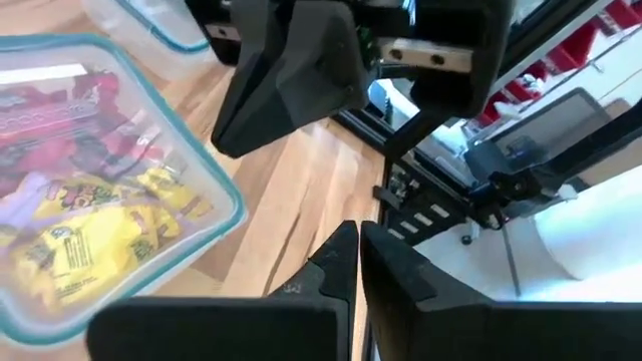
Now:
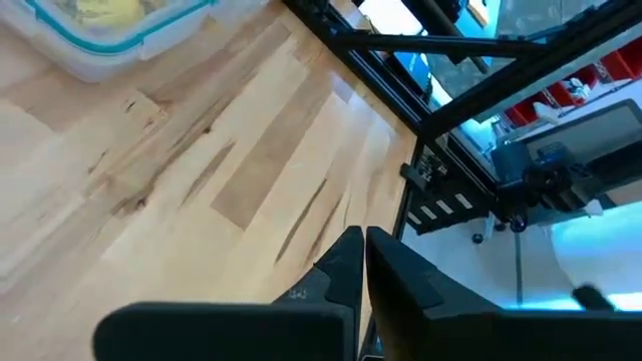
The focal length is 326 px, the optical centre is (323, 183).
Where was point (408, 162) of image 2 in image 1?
[379, 184]
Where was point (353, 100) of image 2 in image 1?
[317, 132]
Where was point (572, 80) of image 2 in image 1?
[525, 77]
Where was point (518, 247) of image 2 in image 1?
[507, 241]
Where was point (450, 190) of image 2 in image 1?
[425, 202]
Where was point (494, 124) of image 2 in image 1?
[462, 127]
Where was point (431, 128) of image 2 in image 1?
[395, 149]
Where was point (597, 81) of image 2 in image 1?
[548, 74]
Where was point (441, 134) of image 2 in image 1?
[406, 152]
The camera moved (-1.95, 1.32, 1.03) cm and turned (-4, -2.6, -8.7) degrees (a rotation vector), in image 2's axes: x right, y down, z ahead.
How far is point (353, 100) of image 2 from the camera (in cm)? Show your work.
Same point in image 1: (317, 132)
Lens distortion: small
Without the rotation = (317, 132) rotated by (4, 2.6, 8.7) degrees = (341, 109)
Parallax in x = 341 - 353 = -12 px
Pixels from centre = 341 - 323 = 18 px
Depth = (focal length * move right - pixels from centre * move ahead) / parallax = (326 * (-1.95) - 18 * 1.03) / (-12) = (-635.7 - 18.54) / (-12) = -654.24 / (-12) = 54.5 cm
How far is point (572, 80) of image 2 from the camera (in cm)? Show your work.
Same point in image 1: (525, 77)
Lens distortion: small
Without the rotation = (525, 77) rotated by (4, 2.6, 8.7) degrees = (567, 83)
Parallax in x = 567 - 572 = -5 px, too small to triangulate
Estimated depth ≈ 233.8 cm
